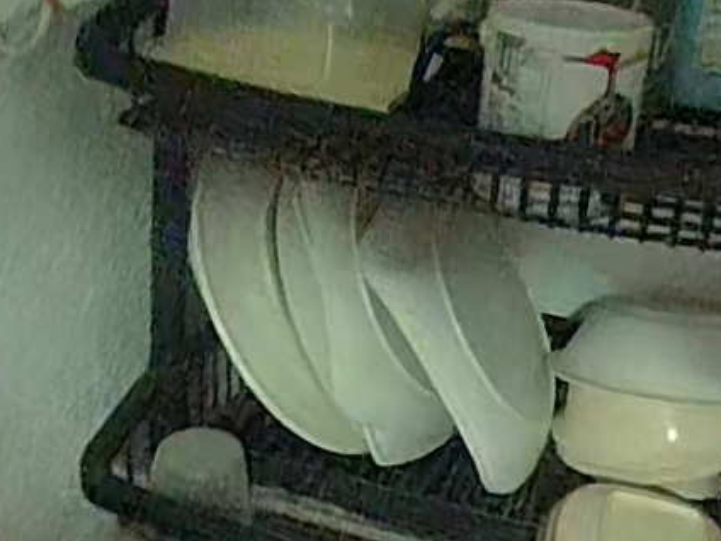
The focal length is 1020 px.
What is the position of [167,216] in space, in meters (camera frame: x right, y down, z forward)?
(-0.125, -0.035, 0.667)

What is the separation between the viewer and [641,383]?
0.669m

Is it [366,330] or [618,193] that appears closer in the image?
[618,193]

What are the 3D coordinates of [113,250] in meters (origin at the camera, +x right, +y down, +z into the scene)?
(-0.163, -0.013, 0.683)

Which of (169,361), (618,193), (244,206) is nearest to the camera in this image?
(618,193)

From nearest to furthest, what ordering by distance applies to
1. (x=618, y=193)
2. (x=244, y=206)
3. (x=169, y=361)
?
(x=618, y=193) → (x=244, y=206) → (x=169, y=361)

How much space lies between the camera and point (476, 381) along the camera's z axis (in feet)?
2.196

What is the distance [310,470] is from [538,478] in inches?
5.95

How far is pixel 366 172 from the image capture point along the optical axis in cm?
61.7

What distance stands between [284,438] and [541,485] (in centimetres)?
17.2

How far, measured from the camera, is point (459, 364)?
667 mm

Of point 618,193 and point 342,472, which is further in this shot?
point 342,472

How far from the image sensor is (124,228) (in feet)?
2.208

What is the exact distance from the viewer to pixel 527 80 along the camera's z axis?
19.38 inches

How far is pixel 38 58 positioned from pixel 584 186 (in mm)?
310

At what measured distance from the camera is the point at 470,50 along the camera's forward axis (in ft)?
1.623

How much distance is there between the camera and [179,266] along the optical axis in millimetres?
686

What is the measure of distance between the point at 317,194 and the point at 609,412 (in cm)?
24.7

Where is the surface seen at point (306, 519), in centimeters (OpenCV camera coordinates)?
(-3.5, 16.5, 69.2)

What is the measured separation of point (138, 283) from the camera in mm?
700

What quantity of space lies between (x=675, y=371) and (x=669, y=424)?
0.121 ft

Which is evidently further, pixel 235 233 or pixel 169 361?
pixel 169 361

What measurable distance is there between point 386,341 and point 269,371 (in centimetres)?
8.0
